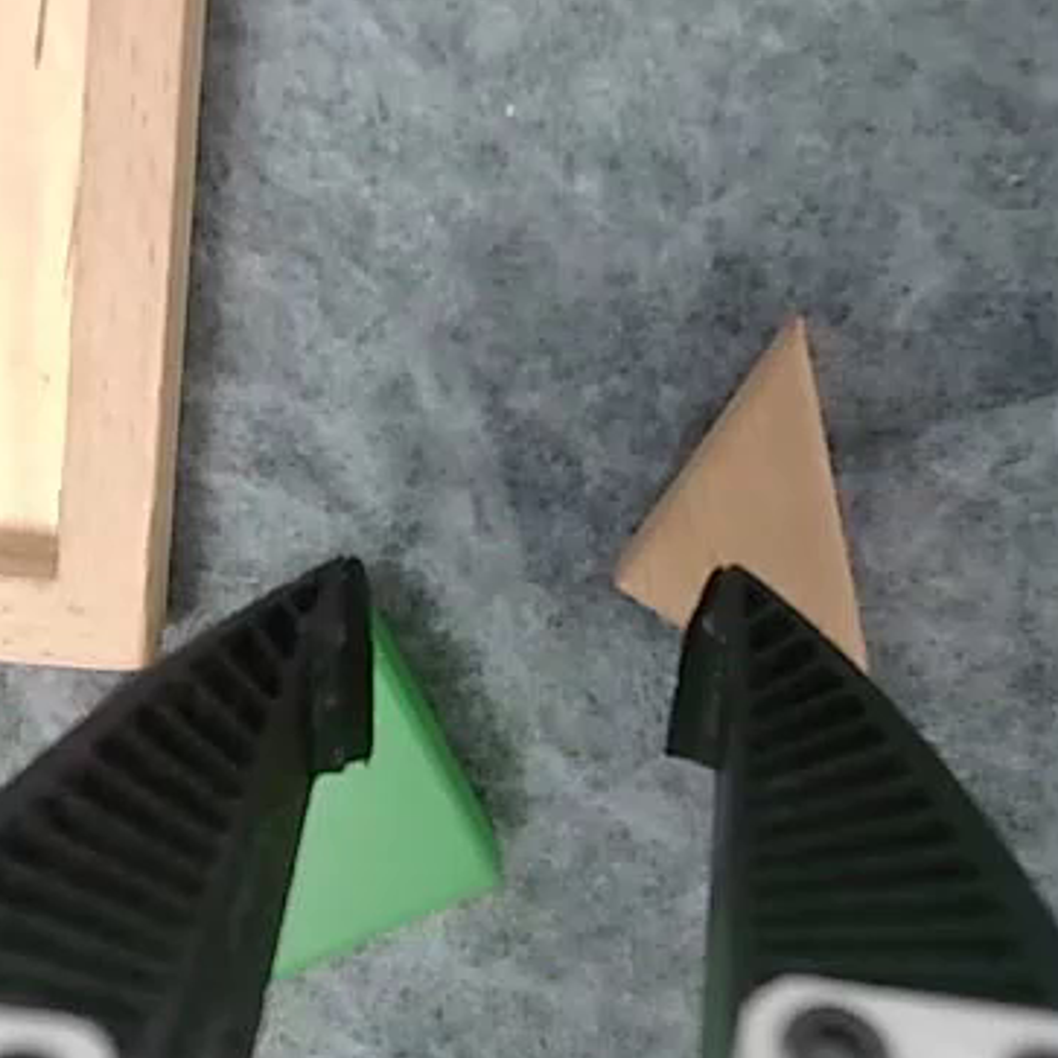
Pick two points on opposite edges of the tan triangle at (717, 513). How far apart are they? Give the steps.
True size ≈ 2.1 cm
Edge pixels: (638, 529), (839, 491)
Size in the image = √((839 − 638)² + (529 − 491)²) = 205 px
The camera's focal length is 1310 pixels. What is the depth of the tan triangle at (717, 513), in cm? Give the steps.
Distance from the camera = focal length × true size / size in the image = 1310 × 2.1 / 205 = 13.4 cm
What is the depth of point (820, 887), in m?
0.087
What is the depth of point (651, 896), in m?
0.154
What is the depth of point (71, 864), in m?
0.087
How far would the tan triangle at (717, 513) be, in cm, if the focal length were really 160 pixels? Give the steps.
Distance from the camera = focal length × true size / size in the image = 160 × 2.1 / 205 = 1.6 cm
